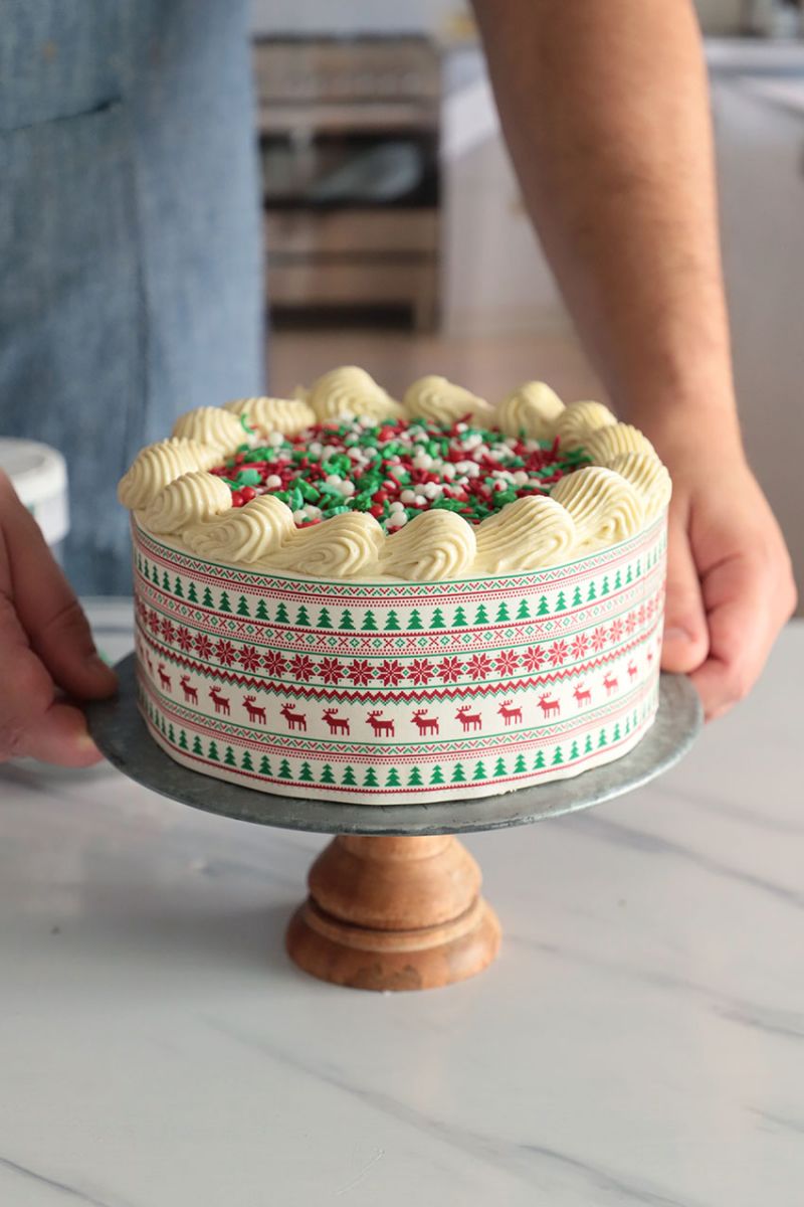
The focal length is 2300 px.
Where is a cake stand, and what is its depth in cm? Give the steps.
Position in the image: (391, 852)
Edge pixels: (107, 755), (670, 765)
Span in the image = sqrt((670 - 107)**2 + (765 - 755)**2) = 563 px
Real span ~ 24.1 cm
Depth = focal length * real span / span in the image = 2300 * 24.1 / 563 = 98.5 cm
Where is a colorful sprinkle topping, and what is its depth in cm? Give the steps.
Position in the image: (394, 469)
Edge pixels: (213, 472), (586, 461)
Span in the image = sqrt((586 - 213)**2 + (472 - 461)**2) = 373 px
Real span ~ 16.1 cm
Depth = focal length * real span / span in the image = 2300 * 16.1 / 373 = 99.3 cm
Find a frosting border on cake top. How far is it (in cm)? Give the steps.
Position in the image: (427, 535)
Edge pixels: (119, 491), (668, 487)
Span in the image = sqrt((668 - 119)**2 + (491 - 487)**2) = 549 px
Real span ~ 22.4 cm
Depth = focal length * real span / span in the image = 2300 * 22.4 / 549 = 93.8 cm
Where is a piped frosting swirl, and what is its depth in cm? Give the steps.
Position in the image: (333, 548)
Edge pixels: (270, 562), (384, 535)
Span in the image = sqrt((384 - 270)**2 + (562 - 535)**2) = 117 px
Real span ~ 4.5 cm
Depth = focal length * real span / span in the image = 2300 * 4.5 / 117 = 88.5 cm
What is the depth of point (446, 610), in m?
0.891
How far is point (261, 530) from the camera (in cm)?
90.7
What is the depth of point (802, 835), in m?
1.084
